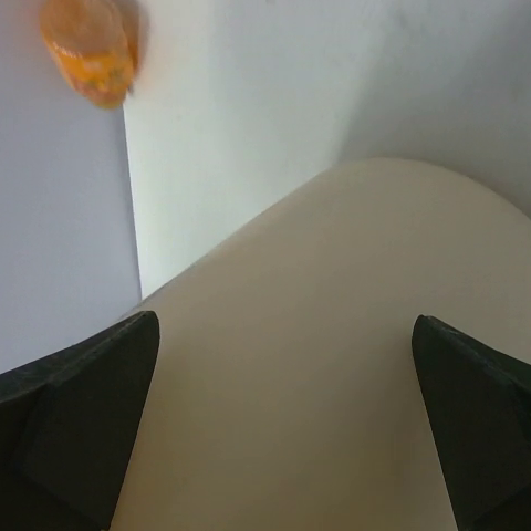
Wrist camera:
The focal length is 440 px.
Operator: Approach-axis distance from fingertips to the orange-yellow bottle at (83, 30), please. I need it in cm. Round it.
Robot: 28
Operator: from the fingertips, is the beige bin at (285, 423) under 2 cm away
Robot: no
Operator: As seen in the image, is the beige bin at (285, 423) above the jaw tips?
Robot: no
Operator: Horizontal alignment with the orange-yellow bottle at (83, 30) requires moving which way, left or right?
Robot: left
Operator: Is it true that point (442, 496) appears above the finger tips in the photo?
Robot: no
